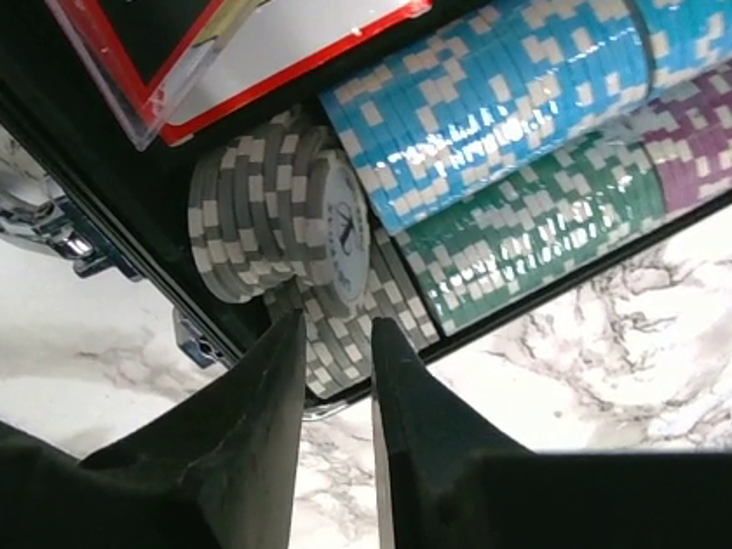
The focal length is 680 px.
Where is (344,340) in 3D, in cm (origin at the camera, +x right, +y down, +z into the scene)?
(-0.6, 1.7, 17.9)

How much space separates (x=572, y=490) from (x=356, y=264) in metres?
0.128

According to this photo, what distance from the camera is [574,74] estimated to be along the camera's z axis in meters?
0.146

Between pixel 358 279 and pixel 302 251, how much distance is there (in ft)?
0.065

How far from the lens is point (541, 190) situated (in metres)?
0.174

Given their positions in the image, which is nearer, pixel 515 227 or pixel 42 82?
pixel 42 82

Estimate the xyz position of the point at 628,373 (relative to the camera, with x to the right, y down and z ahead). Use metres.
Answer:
(0.124, 0.047, 0.324)

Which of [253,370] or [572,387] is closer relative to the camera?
[253,370]

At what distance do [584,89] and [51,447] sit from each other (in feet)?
0.685

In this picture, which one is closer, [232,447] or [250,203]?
[232,447]

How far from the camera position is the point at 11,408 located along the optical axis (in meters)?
0.223

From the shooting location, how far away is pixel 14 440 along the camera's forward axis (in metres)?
0.234

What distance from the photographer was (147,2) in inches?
4.63

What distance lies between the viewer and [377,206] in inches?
5.94

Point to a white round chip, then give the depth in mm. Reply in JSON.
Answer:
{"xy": [342, 229], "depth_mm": 152}

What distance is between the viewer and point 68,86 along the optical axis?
12.4cm

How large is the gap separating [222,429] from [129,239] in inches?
3.06

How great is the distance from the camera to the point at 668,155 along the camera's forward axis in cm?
17.2
